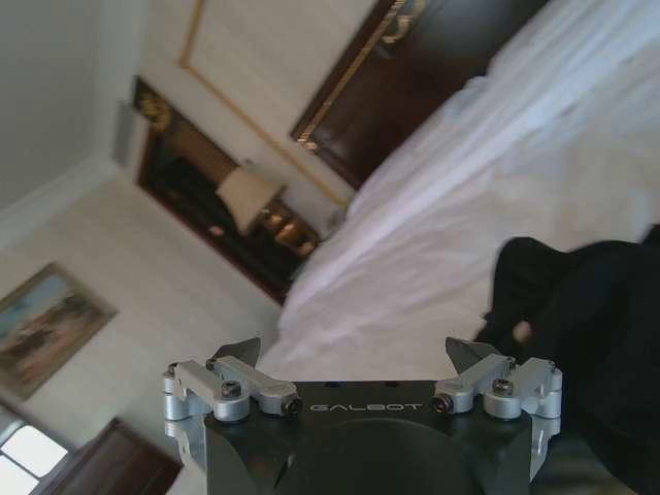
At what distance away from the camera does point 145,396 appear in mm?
2977

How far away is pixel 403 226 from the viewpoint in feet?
3.60

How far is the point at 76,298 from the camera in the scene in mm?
3009

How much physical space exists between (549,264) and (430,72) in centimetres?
167.8

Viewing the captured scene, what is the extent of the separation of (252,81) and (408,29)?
982 millimetres

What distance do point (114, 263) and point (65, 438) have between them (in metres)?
1.28

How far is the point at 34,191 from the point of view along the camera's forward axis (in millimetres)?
3106

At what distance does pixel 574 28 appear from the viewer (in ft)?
2.75

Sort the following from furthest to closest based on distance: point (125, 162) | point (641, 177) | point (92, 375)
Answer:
point (125, 162) → point (92, 375) → point (641, 177)

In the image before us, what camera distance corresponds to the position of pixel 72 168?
332.7cm

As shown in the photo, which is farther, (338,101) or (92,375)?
(92,375)

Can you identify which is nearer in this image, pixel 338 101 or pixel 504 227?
pixel 504 227

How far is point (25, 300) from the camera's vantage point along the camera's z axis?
283.9cm

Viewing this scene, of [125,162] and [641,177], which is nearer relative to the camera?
[641,177]

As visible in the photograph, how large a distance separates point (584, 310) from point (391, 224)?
0.89 metres

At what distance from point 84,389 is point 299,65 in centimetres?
256.8

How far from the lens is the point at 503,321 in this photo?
40.2 centimetres

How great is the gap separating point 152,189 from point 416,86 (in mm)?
2566

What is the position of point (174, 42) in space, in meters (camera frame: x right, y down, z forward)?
(-0.925, -1.239, 2.381)

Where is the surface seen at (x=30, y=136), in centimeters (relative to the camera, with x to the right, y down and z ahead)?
(-196.9, -76.1, 263.9)

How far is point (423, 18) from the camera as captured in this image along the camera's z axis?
65.82 inches

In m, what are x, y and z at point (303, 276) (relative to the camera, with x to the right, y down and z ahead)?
(-0.115, 0.098, 1.674)

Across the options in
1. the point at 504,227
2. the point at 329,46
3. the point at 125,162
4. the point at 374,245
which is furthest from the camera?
the point at 125,162
